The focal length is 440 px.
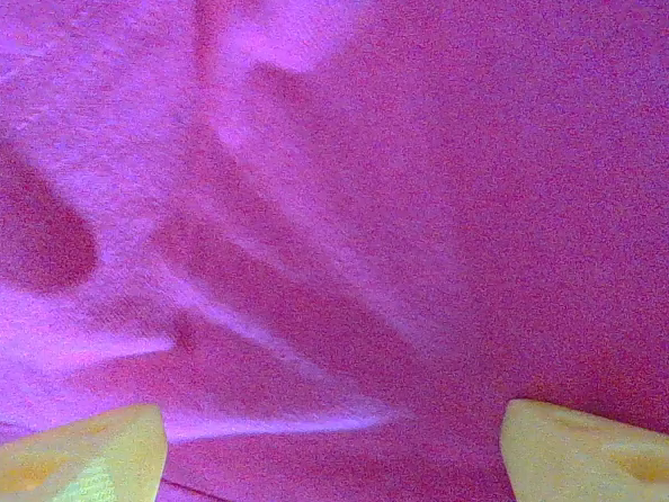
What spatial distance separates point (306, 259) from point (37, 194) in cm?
6.2

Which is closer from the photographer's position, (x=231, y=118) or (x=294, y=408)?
(x=231, y=118)

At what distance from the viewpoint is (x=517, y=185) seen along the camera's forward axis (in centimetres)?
7.5

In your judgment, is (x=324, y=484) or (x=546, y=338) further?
(x=324, y=484)

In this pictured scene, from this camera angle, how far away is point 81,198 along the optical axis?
0.091 metres

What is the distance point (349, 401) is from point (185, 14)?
3.29 inches

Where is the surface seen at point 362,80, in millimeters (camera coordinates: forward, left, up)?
(76, -5, 29)

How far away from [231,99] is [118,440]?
0.208 ft

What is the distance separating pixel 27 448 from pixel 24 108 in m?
0.066

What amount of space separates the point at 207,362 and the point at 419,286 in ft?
0.176

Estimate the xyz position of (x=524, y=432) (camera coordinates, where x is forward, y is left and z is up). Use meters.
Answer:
(0.084, -0.036, -0.035)

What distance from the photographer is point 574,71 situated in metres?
0.067

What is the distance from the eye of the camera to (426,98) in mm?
75

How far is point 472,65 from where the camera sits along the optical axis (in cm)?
7.1

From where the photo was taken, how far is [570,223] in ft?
0.245

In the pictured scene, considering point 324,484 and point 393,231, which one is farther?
point 324,484

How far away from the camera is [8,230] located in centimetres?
10.1

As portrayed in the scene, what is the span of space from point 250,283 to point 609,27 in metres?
0.075

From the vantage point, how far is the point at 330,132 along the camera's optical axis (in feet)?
0.264

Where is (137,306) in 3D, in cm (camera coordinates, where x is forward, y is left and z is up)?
(10.1, 4.6, -1.3)

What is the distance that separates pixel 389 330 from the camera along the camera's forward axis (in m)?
0.091
